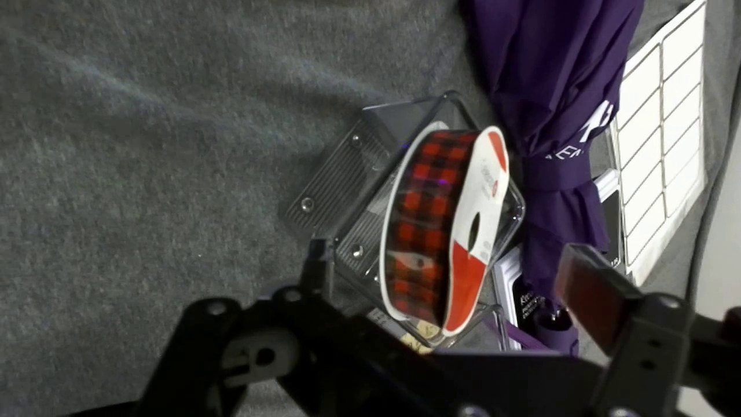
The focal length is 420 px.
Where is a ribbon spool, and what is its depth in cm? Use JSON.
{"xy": [443, 210], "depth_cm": 16.1}
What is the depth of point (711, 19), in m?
0.537
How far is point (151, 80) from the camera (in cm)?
18.9
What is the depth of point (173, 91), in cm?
19.5
